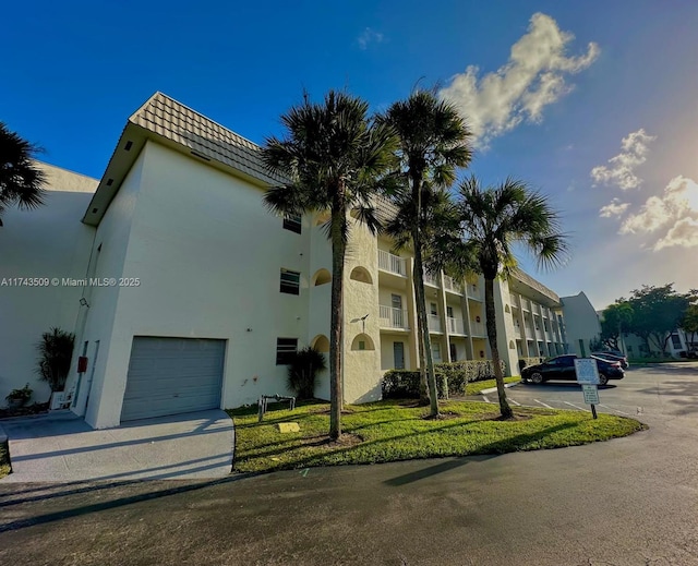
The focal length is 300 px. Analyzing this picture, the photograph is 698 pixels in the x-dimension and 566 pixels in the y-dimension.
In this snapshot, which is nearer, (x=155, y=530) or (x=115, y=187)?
(x=155, y=530)

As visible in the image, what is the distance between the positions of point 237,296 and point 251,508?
9.08 metres

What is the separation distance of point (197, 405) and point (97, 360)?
350 cm

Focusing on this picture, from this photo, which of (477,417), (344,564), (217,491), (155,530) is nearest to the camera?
(344,564)

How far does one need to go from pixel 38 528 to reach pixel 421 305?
32.2ft

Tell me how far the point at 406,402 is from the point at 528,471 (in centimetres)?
730

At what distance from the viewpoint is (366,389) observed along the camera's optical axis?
13016 millimetres

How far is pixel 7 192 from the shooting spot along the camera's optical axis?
1135 centimetres

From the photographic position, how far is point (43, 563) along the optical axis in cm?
302

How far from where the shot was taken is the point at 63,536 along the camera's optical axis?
3.47m

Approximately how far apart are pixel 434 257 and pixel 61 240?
17.7m

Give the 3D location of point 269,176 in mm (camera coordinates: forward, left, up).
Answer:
(12789, 3397, 4592)

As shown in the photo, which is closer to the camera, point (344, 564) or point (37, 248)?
point (344, 564)

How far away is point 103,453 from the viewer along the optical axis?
21.5 ft

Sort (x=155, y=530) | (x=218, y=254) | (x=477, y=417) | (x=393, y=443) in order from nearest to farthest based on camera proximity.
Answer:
(x=155, y=530) < (x=393, y=443) < (x=477, y=417) < (x=218, y=254)

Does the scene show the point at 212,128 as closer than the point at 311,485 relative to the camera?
No

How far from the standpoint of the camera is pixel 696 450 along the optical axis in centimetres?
602

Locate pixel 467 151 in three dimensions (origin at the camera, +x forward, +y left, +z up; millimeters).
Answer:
(11016, -4379, 4883)

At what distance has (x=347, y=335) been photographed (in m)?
12.7

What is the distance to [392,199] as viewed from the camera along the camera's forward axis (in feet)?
38.2

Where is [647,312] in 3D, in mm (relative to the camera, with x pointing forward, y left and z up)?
(42719, -42806, -4226)

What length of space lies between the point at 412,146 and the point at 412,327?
32.3 ft

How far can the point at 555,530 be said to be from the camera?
3438 millimetres
